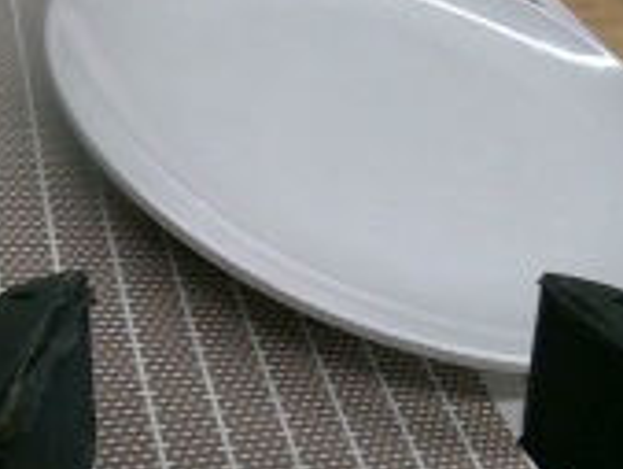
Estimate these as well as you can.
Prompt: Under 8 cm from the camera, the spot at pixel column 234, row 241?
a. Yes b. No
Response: b. No

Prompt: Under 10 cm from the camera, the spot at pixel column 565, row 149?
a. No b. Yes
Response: a. No

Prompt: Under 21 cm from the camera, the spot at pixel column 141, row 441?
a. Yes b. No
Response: a. Yes

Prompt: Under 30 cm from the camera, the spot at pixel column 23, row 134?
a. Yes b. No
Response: a. Yes

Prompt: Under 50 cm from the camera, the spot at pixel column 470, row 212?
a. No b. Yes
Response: b. Yes

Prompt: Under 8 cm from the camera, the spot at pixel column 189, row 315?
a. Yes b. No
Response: b. No

